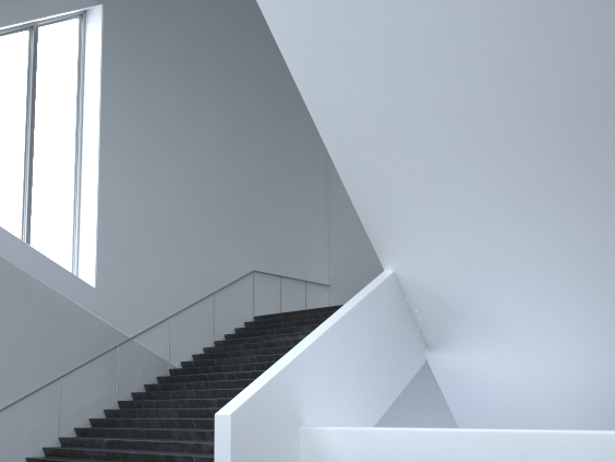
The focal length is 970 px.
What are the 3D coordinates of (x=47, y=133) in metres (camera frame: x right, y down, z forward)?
(-5.14, -1.92, 19.09)

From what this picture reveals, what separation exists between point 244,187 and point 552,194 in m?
11.9

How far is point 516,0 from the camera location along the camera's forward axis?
34.1 feet

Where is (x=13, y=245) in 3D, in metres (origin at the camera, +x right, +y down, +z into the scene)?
(-5.29, 0.26, 17.30)

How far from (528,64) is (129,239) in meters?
10.9

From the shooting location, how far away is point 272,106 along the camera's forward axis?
2470 centimetres

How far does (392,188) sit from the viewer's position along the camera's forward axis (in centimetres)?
1484

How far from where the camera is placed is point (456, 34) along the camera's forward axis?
37.3ft

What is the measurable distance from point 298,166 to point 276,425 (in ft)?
44.8

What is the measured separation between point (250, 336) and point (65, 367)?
15.4ft

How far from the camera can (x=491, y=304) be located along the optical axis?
51.0ft

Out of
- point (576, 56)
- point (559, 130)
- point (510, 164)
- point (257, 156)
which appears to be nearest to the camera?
point (576, 56)

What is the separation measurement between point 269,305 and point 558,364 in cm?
951

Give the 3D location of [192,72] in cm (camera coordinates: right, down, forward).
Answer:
(-263, -360, 2215)

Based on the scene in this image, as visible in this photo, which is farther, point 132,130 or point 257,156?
point 257,156

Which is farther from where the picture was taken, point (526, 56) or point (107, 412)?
point (107, 412)

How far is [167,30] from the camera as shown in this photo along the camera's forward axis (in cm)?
2158

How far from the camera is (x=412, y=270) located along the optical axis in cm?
1637

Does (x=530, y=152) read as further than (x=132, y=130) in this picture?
No

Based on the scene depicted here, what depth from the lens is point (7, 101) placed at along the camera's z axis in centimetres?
1832

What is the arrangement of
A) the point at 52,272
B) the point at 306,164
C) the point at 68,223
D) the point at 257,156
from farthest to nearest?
1. the point at 306,164
2. the point at 257,156
3. the point at 68,223
4. the point at 52,272

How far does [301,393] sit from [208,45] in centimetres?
1185

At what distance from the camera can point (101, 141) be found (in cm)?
1947
